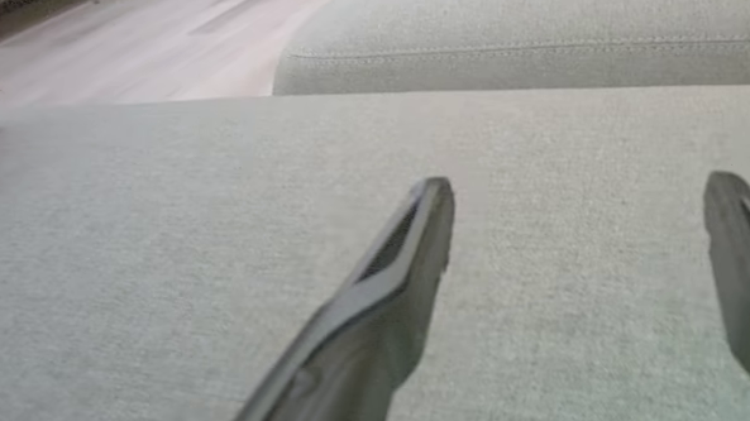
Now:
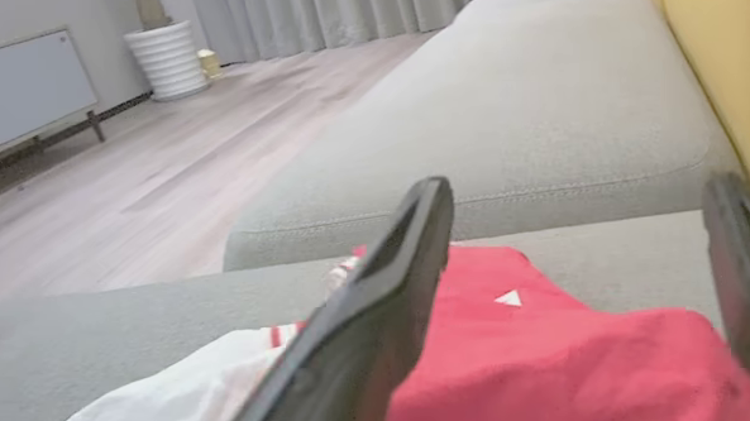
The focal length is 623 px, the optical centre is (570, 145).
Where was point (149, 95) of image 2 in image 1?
out of view
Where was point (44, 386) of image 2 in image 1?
[36, 204]
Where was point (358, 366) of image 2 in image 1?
on the gripper
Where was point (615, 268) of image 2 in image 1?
out of view
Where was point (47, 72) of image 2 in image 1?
out of view
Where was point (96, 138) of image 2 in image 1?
out of view
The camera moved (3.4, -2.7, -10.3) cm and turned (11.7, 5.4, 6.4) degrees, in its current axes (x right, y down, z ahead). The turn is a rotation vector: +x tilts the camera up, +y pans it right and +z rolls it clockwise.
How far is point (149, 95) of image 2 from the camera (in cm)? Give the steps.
In image 1: out of view, so can't triangulate
Depth ≈ 331.6 cm
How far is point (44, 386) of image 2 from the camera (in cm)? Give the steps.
In image 1: (36, 204)
Lens distortion: too large to triangulate
Depth ≈ 35.8 cm
